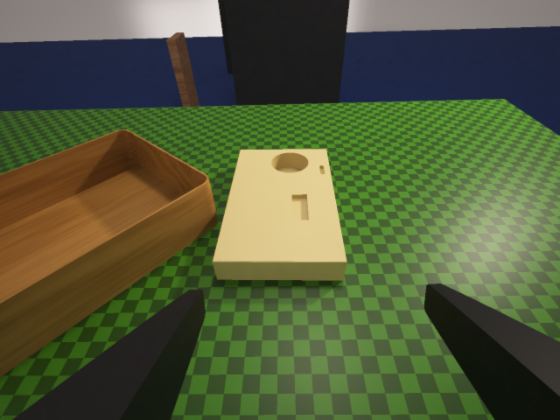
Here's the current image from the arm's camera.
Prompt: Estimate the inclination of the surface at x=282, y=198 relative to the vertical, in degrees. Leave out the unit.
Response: 90

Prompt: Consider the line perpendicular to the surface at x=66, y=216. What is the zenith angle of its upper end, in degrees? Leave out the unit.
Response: 0

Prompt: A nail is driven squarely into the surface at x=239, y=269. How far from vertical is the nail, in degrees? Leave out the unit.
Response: 90

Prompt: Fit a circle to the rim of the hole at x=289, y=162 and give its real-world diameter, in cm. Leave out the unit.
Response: 3.7

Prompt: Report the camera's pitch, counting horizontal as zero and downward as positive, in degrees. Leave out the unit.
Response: 42

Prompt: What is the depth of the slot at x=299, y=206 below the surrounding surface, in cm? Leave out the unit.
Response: 0.5

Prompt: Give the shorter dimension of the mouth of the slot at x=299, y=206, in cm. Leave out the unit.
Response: 1.3

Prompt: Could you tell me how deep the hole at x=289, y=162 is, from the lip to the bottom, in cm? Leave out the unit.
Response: 1.8

